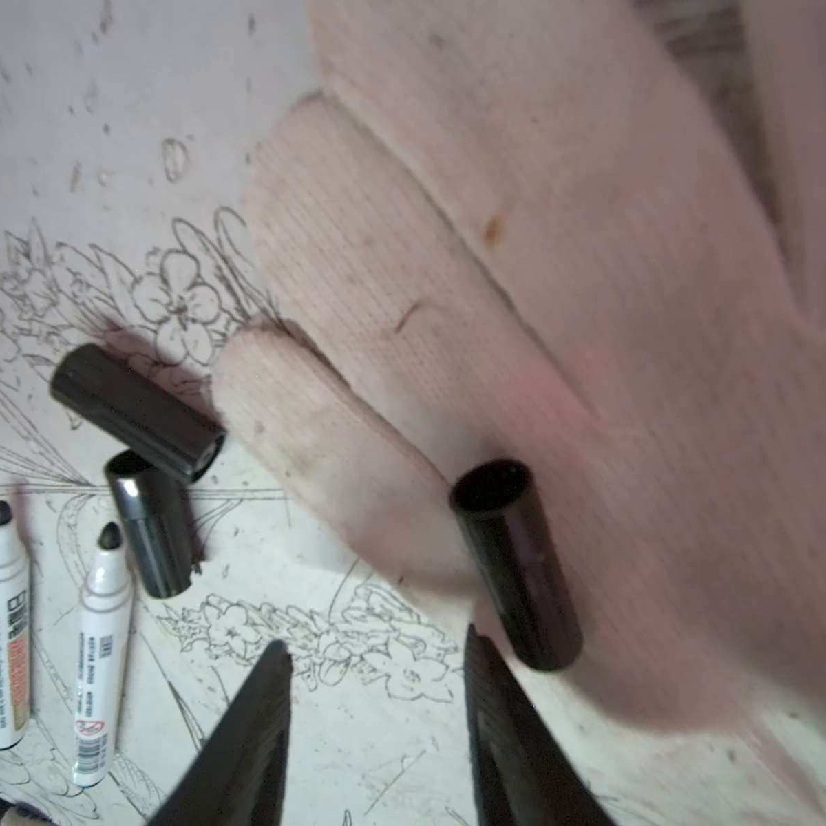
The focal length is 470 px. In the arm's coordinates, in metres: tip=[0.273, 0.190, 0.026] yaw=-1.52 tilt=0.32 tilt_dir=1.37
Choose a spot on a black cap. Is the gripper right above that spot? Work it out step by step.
Black cap: pixel (495, 500)
Going straight down, the gripper lands at: (392, 606)
Gap right in the image ≈ 0.020 m
Gap up in the image ≈ 0.041 m
Image right, in the arm's axes = (cos(yaw), sin(yaw)) = (cos(-1.52), sin(-1.52)) = (0.051, -0.999)
Image up, in the arm's axes = (-sin(yaw), cos(yaw)) = (0.999, 0.051)
Move = gap right × image right + gap up × image up = 0.020 × (0.051, -0.999) + 0.041 × (0.999, 0.051) = (0.042, -0.018) m
Goal = tip + move = (0.273, 0.190) + (0.042, -0.018) = (0.315, 0.172) m
Length of the move = √(0.042² + (-0.018)²) = 0.046 m
Lined up (within 0.02 m)? 0.046 ≥ 0.02, so no
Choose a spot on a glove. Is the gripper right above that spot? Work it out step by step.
Glove: pixel (771, 417)
Going straight down, the gripper lands at: (392, 606)
Gap right in the image ≈ 0.056 m
Gap up in the image ≈ 0.056 m
Image right, in the arm's axes = (cos(yaw), sin(yaw)) = (cos(-1.52), sin(-1.52)) = (0.051, -0.999)
Image up, in the arm's axes = (-sin(yaw), cos(yaw)) = (0.999, 0.051)
Move = gap right × image right + gap up × image up = 0.056 × (0.051, -0.999) + 0.056 × (0.999, 0.051) = (0.059, -0.053) m
Goal = tip + move = (0.273, 0.190) + (0.059, -0.053) = (0.332, 0.137) m
Length of the move = √(0.059² + (-0.053)²) = 0.079 m
Lined up (within 0.02 m)? 0.079 ≥ 0.02, so no
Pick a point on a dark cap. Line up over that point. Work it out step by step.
Dark cap: pixel (151, 500)
Going straight down, the gripper lands at: (392, 606)
Gap right in the image ≈ -0.054 m
Gap up in the image ≈ 0.024 m
Image right, in the arm's axes = (cos(yaw), sin(yaw)) = (cos(-1.52), sin(-1.52)) = (0.051, -0.999)
Image up, in the arm's axes = (-sin(yaw), cos(yaw)) = (0.999, 0.051)
Move = gap right × image right + gap up × image up = -0.054 × (0.051, -0.999) + 0.024 × (0.999, 0.051) = (0.021, 0.055) m
Goal = tip + move = (0.273, 0.190) + (0.021, 0.055) = (0.294, 0.245) m
Length of the move = √(0.021² + 0.055²) = 0.059 m
Lined up before moving (within 0.02 m)? 0.059 ≥ 0.02, so no
